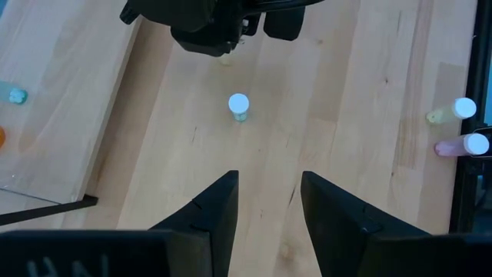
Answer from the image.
Which way would a fan aimed from the pink bottle @ (x=469, y=145) at the white round cap @ (x=238, y=100) push the air, left or right as seen by the camera?

left

Would a gripper moving from the pink bottle @ (x=469, y=145) to the white round cap @ (x=238, y=100) need to go rightward in the frame?

no

